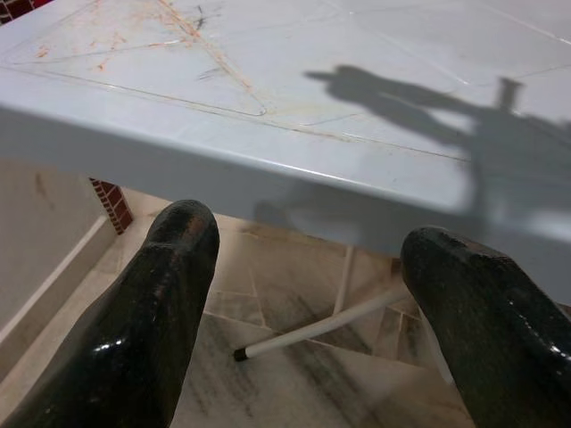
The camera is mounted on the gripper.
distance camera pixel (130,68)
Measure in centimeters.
21.1 centimeters
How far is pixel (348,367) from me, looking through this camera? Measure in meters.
0.820 meters
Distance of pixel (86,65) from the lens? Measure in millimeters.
211 millimeters
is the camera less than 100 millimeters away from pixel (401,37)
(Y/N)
N
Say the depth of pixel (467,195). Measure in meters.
0.148 meters
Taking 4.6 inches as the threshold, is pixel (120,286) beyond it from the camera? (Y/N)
N
